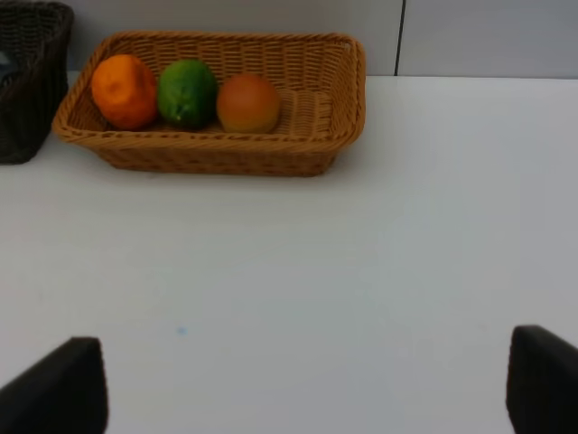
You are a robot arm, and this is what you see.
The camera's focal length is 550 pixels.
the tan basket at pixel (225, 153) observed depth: 51 centimetres
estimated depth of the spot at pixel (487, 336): 43 centimetres
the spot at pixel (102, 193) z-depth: 54 centimetres
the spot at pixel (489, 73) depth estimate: 64 centimetres
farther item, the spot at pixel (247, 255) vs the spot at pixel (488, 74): the spot at pixel (488, 74)
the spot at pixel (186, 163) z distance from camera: 54 centimetres
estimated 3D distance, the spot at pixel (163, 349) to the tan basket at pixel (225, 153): 19 centimetres
